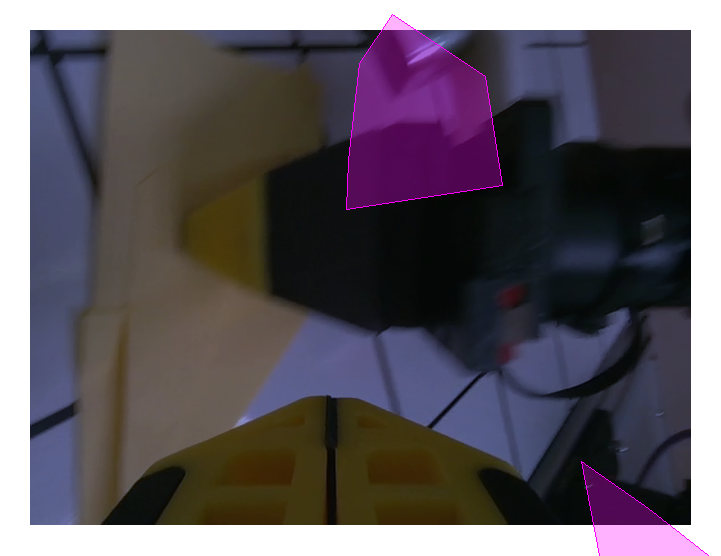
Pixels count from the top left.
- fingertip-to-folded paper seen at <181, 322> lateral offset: Left 0.051 meters
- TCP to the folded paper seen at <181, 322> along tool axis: 0.057 meters
